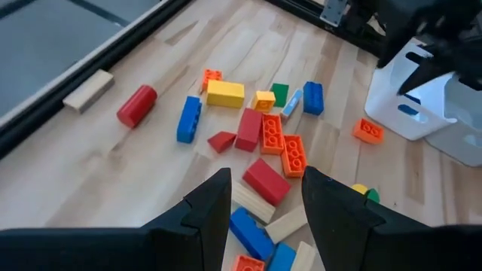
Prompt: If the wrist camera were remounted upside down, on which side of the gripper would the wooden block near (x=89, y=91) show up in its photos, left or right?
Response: Right

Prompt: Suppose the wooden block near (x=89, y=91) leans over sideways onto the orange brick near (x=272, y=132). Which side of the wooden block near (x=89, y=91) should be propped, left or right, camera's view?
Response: Right

